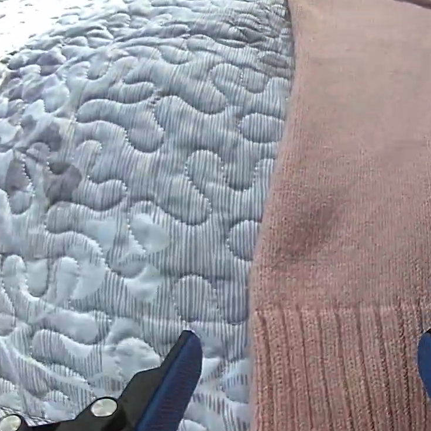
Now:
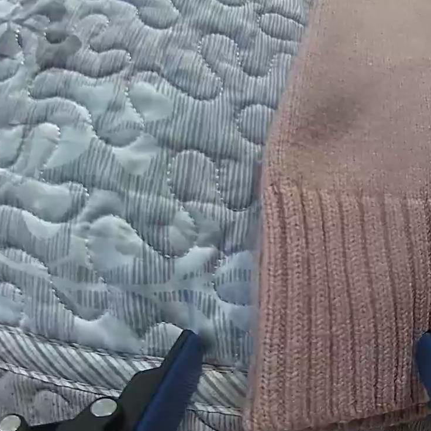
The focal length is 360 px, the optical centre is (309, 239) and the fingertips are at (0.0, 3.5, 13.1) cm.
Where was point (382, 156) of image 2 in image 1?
[358, 265]
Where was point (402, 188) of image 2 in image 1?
[376, 296]
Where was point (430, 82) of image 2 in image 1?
[408, 168]
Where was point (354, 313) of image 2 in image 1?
[332, 414]
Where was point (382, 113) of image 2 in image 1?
[358, 218]
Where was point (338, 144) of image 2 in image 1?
[317, 258]
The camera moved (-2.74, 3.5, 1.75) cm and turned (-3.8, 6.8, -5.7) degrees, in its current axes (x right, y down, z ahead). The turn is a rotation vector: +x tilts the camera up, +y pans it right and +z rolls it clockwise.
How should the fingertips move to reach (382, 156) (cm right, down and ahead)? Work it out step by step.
In image 1: (358, 265)
Lens distortion: small
Corrected for the turn = (358, 265) rotated by (3.8, -6.8, 5.7) degrees = (313, 244)
Disparity in y = 244 - 156 = 88 px
Pixels from centre = 244 - 239 = 5 px
Depth = (focal length * move down - pixels from centre * move ahead) / disparity = (360 * 3.5 - 5 * 1.75) / 88 = (1260 - 8.75) / 88 = 1251.25 / 88 = 14.2 cm
Right of the camera: about 3.0 cm
Down from the camera: about -3.4 cm
Offset = (right, down, depth) - fingertips = (3.0, -3.4, 14.2) - (0.0, 3.5, 13.1) = (3.0, -6.9, 1.1) cm
Between the fingers? no
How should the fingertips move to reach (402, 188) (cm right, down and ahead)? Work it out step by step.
In image 1: (376, 296)
Lens distortion: small
Corrected for the turn = (376, 296) rotated by (3.8, -6.8, 5.7) degrees = (328, 275)
Disparity in y = 275 - 188 = 87 px
Pixels from centre = 275 - 239 = 36 px
Depth = (focal length * move down - pixels from centre * move ahead) / disparity = (360 * 3.5 - 36 * 1.75) / 87 = (1260 - 63) / 87 = 1197 / 87 = 13.8 cm
Right of the camera = (x - centre x) * depth / focal length = (402 - 309) * 13.8 / 360 = 3.6 cm
Down from the camera = (y - centre y) * depth / focal length = (188 - 239) * 13.8 / 360 = -2.0 cm
Offset = (right, down, depth) - fingertips = (3.6, -2.0, 13.8) - (0.0, 3.5, 13.1) = (3.6, -5.5, 0.7) cm
Between the fingers? no
